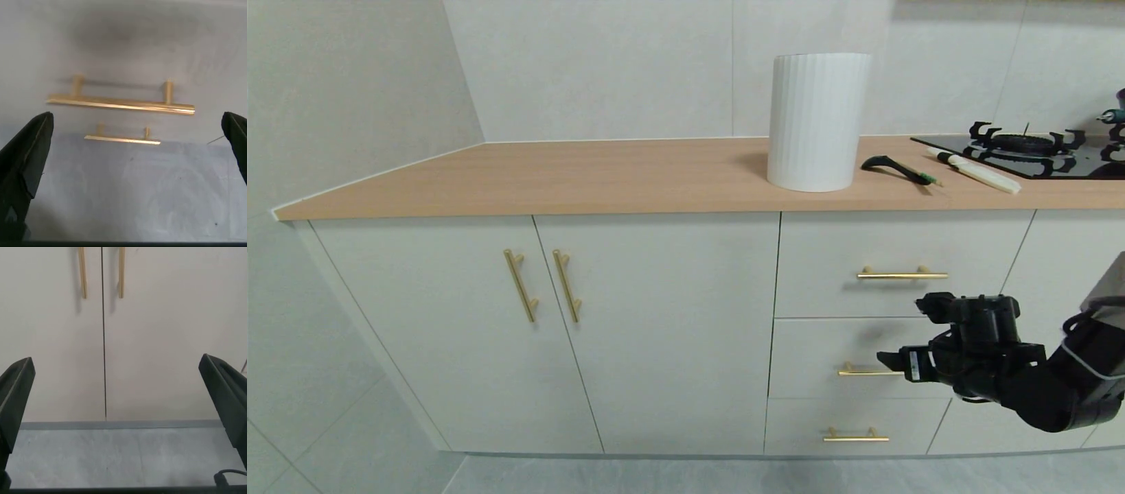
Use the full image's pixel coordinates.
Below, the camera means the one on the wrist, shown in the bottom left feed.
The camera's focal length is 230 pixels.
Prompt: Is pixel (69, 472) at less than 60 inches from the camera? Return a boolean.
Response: True

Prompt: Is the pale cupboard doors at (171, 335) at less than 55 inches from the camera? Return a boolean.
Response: True

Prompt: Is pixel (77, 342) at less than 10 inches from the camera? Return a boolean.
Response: False

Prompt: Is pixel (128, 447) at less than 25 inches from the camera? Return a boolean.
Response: False

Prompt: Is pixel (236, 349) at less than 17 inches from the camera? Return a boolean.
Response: False

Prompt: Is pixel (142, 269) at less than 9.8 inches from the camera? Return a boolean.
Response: False

